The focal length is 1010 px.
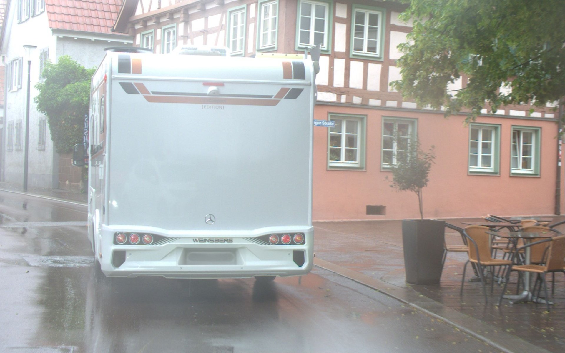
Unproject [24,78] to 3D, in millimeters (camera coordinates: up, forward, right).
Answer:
(3971, 42495, -10782)

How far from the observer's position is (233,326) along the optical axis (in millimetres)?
10146

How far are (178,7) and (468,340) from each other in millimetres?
20598

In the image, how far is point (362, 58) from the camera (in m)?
23.7

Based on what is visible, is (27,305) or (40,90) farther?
(40,90)

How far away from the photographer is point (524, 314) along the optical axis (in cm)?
994

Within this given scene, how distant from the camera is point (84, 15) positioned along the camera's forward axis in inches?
1478

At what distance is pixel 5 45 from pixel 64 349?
44737 millimetres

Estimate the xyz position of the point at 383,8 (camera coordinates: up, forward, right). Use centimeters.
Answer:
(387, 2391, 244)

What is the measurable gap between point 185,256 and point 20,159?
33713mm

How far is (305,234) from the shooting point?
34.2 ft

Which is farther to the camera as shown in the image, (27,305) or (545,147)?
(545,147)

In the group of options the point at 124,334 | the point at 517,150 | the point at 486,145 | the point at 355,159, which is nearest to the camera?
the point at 124,334

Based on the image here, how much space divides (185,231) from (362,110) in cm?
1386

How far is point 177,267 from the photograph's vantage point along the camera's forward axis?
33.2 feet

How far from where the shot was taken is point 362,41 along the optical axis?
2373 centimetres

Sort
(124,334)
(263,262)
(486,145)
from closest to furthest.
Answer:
(124,334) < (263,262) < (486,145)

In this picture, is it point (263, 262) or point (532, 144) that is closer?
point (263, 262)

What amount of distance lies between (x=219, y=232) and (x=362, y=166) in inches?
537

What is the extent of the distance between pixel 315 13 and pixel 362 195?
5.17 m

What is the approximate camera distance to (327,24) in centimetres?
2761

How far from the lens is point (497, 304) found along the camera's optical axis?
419 inches

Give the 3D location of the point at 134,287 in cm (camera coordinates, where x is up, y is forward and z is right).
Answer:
(-114, 1007, -147)
